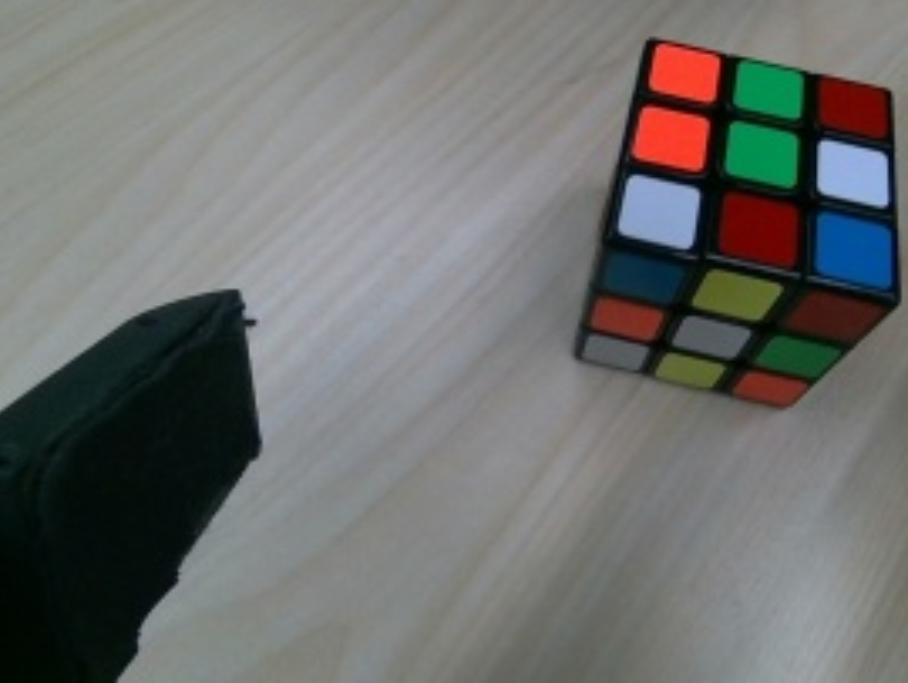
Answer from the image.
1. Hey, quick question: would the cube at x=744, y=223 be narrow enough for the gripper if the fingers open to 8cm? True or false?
True.
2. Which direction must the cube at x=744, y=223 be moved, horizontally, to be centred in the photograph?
left
